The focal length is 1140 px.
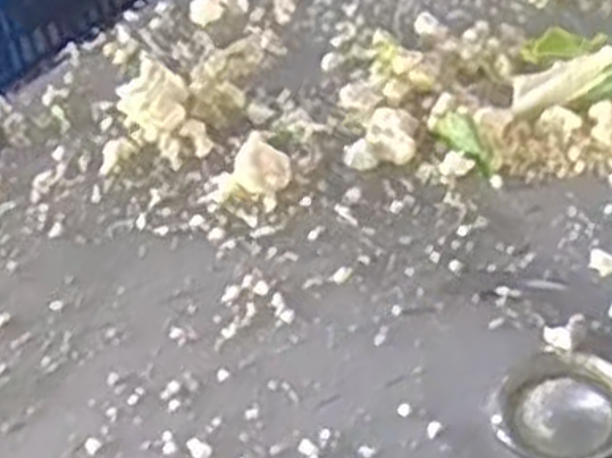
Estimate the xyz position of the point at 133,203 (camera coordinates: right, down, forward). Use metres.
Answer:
(-0.100, -0.015, 0.676)

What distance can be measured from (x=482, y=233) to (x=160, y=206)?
188 millimetres

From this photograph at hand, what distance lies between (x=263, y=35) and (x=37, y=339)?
0.301 meters

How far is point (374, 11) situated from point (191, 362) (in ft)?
1.117

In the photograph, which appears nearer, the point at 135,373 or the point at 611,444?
the point at 611,444

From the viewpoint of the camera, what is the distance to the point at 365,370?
1.827ft

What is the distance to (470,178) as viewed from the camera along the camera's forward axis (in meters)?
0.650

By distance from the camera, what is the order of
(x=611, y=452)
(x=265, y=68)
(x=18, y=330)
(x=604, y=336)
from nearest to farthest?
(x=611, y=452)
(x=604, y=336)
(x=18, y=330)
(x=265, y=68)

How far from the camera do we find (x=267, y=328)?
1.912ft

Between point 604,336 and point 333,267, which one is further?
point 333,267

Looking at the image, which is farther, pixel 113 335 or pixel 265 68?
pixel 265 68

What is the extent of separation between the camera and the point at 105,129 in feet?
2.400

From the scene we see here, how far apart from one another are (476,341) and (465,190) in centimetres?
11.4

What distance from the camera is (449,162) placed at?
65.7cm

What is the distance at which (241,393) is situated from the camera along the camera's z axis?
0.555 meters

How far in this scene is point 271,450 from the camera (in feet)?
1.724

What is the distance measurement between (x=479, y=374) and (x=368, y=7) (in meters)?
0.358

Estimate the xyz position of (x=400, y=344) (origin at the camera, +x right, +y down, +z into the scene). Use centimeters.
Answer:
(4.7, 5.7, 56.6)

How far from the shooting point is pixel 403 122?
0.686 metres

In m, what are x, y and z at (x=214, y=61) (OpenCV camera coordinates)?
(-0.062, -0.115, 0.780)

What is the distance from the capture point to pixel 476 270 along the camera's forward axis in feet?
1.964

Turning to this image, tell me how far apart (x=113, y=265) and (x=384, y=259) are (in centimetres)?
15.0

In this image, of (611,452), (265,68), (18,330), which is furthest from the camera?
(265,68)
